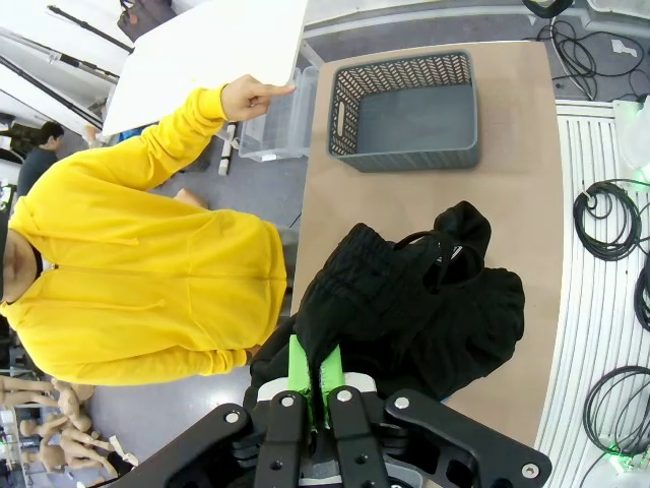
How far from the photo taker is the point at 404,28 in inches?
70.78

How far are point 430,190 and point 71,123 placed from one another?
4.90 m

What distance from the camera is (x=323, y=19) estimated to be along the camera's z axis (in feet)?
6.56

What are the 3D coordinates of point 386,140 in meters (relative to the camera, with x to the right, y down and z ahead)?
(0.143, -0.242, 0.811)

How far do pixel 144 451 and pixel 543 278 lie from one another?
305.6 centimetres

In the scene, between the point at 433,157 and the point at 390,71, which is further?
the point at 390,71

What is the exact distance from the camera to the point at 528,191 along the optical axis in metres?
0.65

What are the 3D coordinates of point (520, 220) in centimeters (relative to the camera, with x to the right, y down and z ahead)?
(38.7, -5.2, 65.3)

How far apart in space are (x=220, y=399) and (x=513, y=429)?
1878 mm

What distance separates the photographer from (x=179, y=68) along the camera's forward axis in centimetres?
130.0

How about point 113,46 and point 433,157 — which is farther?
point 113,46

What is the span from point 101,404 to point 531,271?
3588mm

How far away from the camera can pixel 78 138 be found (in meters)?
3.91

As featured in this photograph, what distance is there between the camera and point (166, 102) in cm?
130.2

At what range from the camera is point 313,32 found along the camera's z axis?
82.09 inches

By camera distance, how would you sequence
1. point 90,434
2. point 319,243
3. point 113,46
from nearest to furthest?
point 319,243
point 113,46
point 90,434

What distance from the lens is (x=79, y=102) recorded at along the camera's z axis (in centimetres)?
350.6

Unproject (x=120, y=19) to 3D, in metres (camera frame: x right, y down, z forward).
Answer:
(-1.349, -1.501, 1.832)

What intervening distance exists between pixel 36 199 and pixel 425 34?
195.0cm

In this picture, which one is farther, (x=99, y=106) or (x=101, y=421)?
(x=99, y=106)

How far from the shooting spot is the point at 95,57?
2.47 meters

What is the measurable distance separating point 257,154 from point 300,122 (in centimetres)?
29.7

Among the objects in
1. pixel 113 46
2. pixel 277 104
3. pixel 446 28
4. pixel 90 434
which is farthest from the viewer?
pixel 90 434
